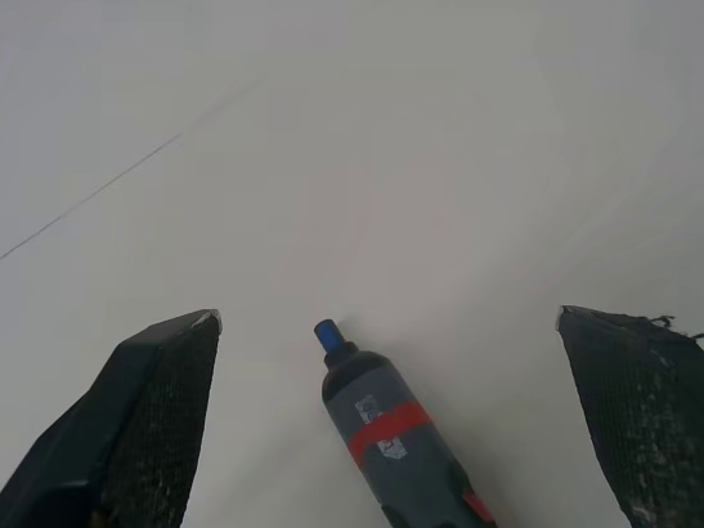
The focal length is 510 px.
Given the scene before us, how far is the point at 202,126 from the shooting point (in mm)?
332

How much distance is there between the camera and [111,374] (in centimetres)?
6.6

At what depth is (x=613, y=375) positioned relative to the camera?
0.082 metres

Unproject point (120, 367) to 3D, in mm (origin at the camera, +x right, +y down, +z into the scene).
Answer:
(-31, 14, 67)

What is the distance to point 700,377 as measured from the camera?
0.066 m

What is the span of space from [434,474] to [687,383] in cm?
10.8

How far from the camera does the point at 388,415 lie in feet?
0.559

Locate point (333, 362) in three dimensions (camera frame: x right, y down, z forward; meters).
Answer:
(-0.007, 0.038, 0.193)

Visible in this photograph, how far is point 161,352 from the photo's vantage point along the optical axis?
0.233 ft

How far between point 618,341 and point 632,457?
1.8 cm

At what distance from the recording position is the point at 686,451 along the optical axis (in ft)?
0.212

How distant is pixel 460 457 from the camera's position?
17.5 cm

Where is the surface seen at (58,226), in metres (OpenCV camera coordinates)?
(-0.184, -0.024, 0.314)

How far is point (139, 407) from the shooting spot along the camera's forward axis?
63 mm
